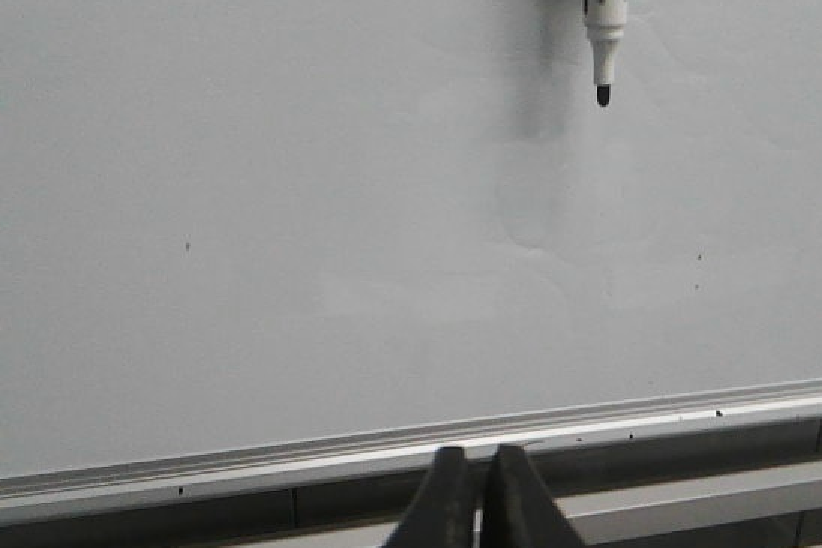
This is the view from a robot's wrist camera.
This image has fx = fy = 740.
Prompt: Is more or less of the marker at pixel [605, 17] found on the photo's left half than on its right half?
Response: less

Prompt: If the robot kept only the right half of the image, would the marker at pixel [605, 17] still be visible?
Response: yes

